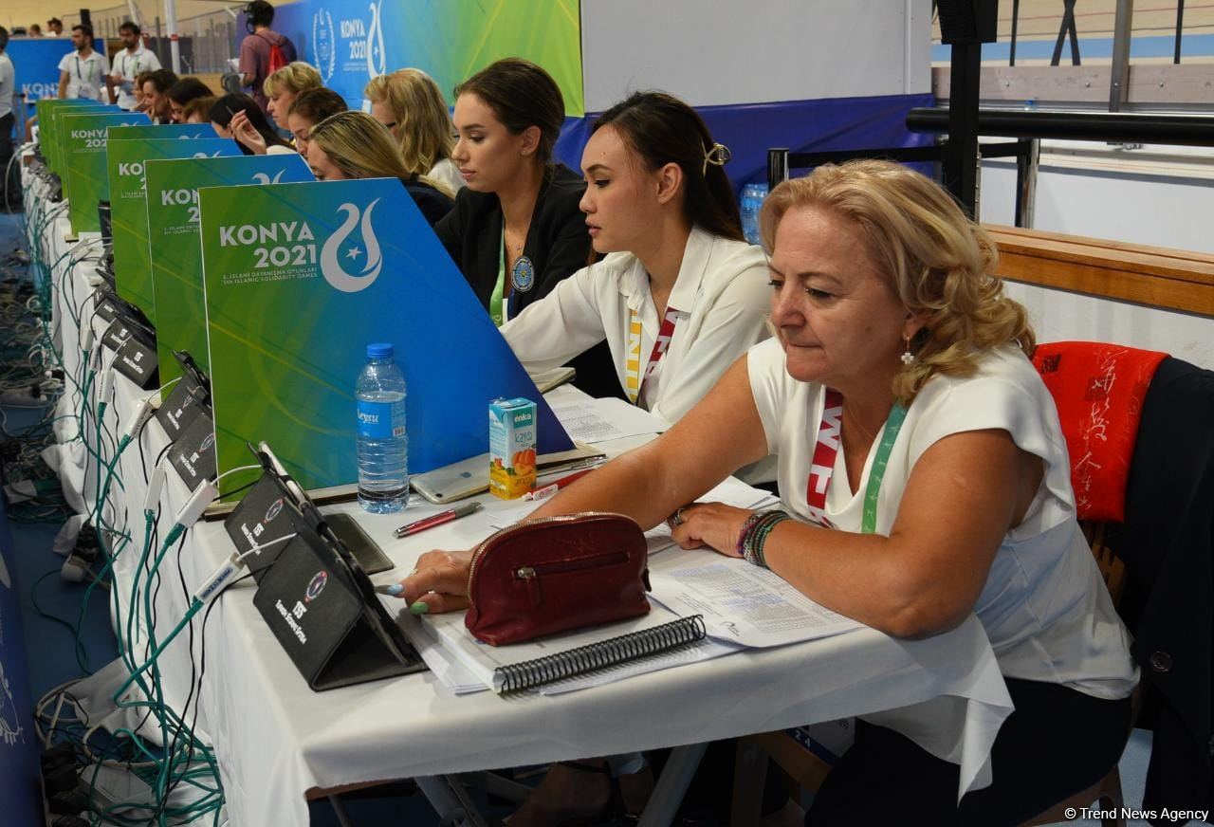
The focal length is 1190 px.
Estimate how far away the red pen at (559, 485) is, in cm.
167.9
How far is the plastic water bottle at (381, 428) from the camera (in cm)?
162.5
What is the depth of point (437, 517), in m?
1.56
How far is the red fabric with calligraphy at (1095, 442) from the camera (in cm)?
160.1
